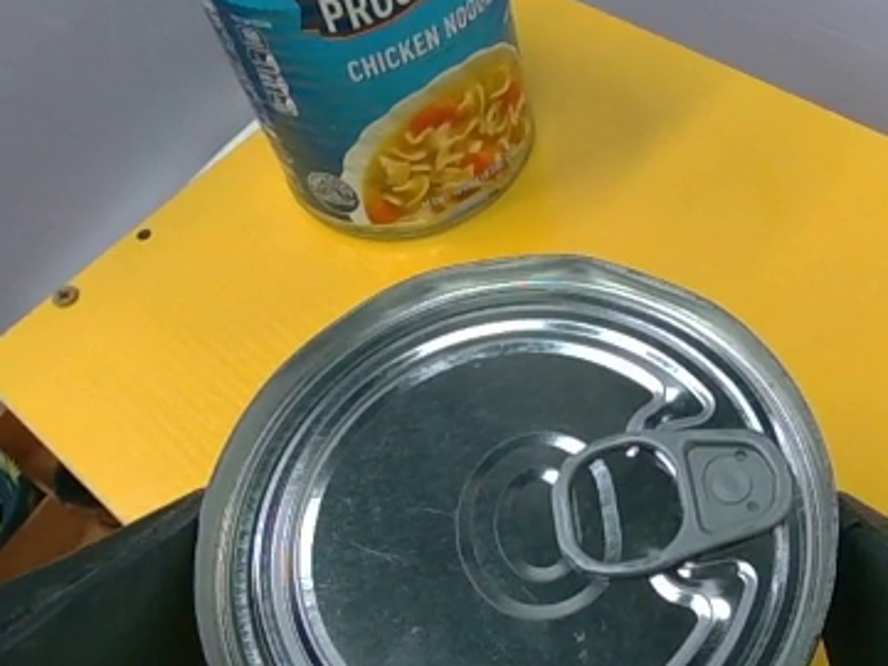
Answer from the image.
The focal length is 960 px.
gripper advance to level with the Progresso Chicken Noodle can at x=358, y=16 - 14 cm
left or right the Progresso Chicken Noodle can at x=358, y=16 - Left
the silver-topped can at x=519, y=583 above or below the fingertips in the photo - Below
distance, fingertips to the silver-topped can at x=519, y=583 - 3 cm
